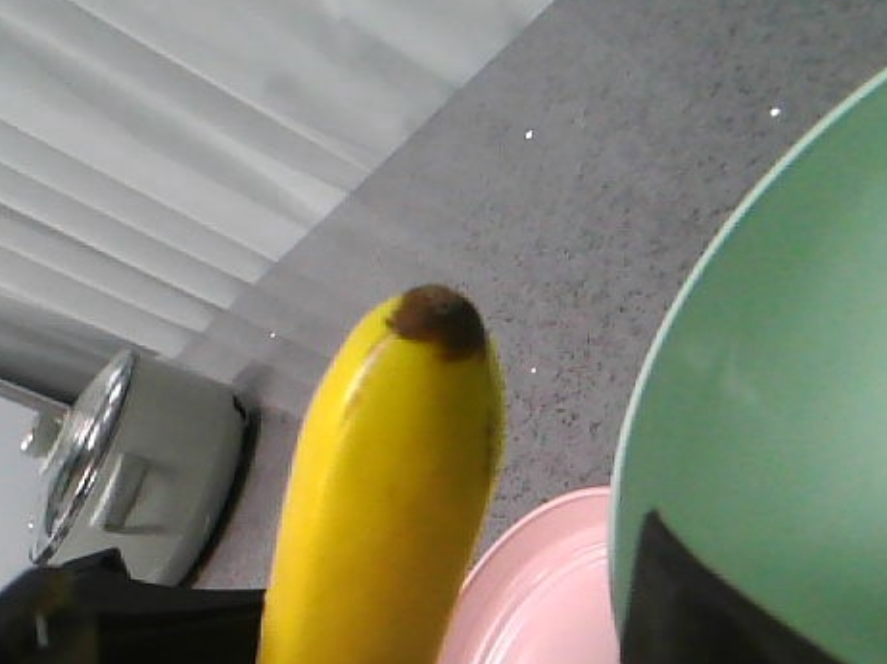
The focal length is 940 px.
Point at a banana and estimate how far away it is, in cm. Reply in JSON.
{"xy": [398, 455], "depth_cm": 15.8}
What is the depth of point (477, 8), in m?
0.757
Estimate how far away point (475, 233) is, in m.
0.674
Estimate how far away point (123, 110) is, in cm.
98.7
